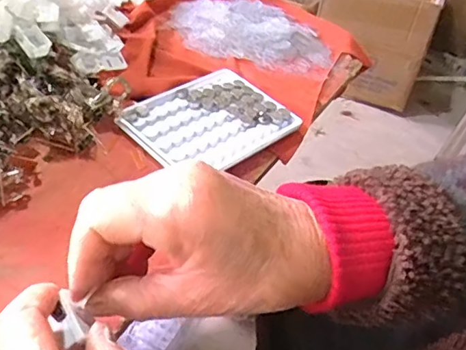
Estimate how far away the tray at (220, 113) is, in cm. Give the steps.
Endpoints: (115, 119), (301, 124)
Physical size: about 15.3 cm
Size in the image = sqrt((301 - 115)^2 + (124 - 119)^2) = 186 px
Focal length: about 530 px
Depth = focal length * physical size / size in the image = 530 * 15.3 / 186 = 43.6 cm
